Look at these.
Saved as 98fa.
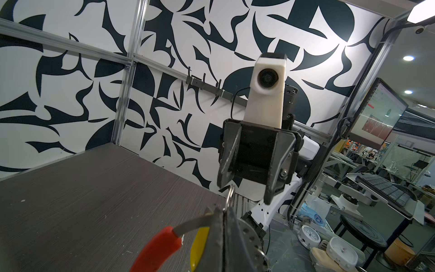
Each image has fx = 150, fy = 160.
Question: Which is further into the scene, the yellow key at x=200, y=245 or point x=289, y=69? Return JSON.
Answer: {"answer": "point x=289, y=69"}

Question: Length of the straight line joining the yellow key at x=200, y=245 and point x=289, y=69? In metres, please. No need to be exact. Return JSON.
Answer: {"answer_m": 0.74}

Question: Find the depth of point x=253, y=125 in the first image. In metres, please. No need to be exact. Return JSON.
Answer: {"answer_m": 0.19}

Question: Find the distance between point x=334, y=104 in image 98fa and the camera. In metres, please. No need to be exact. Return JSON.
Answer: {"answer_m": 0.67}

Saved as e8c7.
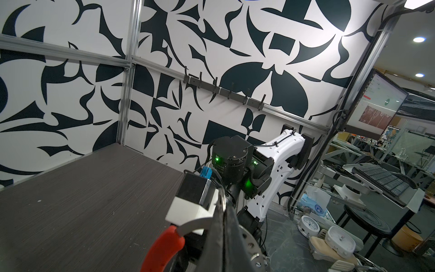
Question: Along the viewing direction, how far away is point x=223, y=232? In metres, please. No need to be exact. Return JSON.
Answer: {"answer_m": 0.07}

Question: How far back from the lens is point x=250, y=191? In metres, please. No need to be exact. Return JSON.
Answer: {"answer_m": 0.30}

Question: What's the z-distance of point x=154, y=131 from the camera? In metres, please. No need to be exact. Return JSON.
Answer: {"answer_m": 0.87}

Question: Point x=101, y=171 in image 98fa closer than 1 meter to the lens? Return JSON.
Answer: {"answer": true}

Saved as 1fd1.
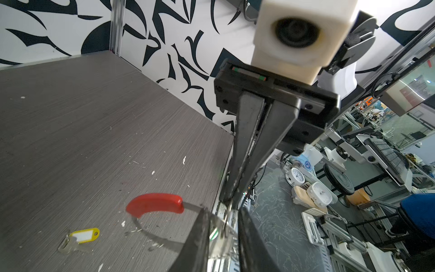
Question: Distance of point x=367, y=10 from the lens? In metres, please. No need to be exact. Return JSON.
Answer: {"answer_m": 0.50}

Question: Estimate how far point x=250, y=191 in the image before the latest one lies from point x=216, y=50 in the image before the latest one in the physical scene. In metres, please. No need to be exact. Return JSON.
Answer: {"answer_m": 0.62}

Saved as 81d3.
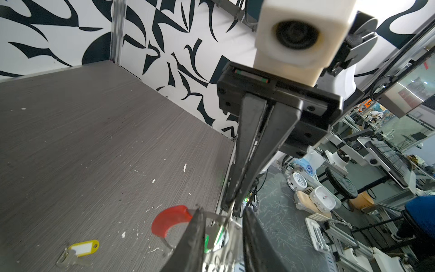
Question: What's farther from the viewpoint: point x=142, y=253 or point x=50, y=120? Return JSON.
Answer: {"answer": "point x=50, y=120"}

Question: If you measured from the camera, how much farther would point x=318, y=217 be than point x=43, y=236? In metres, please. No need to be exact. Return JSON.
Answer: {"answer_m": 0.37}

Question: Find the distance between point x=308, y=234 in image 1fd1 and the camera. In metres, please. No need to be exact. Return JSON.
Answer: {"answer_m": 0.60}

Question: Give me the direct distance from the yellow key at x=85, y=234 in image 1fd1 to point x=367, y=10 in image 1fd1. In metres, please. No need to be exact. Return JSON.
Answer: {"answer_m": 0.96}

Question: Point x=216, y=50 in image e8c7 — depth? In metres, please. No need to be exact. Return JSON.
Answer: {"answer_m": 0.71}

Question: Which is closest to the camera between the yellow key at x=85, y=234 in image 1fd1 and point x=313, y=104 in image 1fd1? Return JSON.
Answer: {"answer": "point x=313, y=104 in image 1fd1"}

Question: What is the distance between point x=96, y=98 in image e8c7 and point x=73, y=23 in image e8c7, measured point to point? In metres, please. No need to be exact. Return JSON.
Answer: {"answer_m": 0.28}

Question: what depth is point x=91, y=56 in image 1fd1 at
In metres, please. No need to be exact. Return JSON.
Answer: {"answer_m": 0.64}

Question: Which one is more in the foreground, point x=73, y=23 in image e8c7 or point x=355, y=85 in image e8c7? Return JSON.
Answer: {"answer": "point x=73, y=23 in image e8c7"}

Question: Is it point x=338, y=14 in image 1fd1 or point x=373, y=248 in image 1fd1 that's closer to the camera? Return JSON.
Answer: {"answer": "point x=338, y=14 in image 1fd1"}

